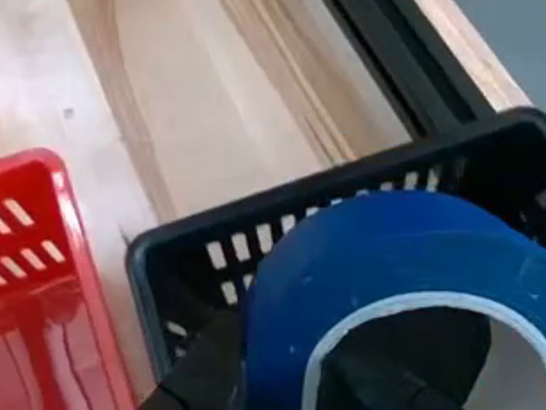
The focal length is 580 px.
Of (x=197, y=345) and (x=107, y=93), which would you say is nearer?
(x=197, y=345)

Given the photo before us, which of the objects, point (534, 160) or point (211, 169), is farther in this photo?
point (211, 169)

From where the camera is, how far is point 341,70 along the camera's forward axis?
0.741 ft

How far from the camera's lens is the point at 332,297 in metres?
0.086

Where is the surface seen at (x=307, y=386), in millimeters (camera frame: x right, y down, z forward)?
(5, 28, 89)

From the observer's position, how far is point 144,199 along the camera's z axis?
0.674 feet

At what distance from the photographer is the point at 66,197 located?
14.3 centimetres

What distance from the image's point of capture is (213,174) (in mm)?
208

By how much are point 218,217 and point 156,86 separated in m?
0.105

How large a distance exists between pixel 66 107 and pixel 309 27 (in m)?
0.102

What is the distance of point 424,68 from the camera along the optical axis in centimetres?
20.6

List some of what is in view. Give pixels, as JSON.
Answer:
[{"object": "blue tape roll", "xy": [426, 359]}]

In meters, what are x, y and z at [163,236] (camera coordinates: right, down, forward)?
(-0.027, 0.008, 0.139)

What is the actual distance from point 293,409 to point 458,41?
0.177 m

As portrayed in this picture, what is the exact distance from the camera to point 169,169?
210 millimetres

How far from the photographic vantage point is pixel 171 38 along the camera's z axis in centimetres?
23.6

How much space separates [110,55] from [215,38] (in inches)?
1.71
